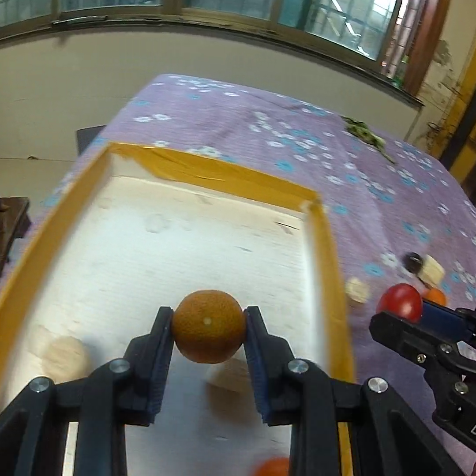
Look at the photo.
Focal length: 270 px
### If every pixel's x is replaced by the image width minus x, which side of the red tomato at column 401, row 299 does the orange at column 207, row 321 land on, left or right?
right

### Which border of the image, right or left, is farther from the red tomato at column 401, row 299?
left

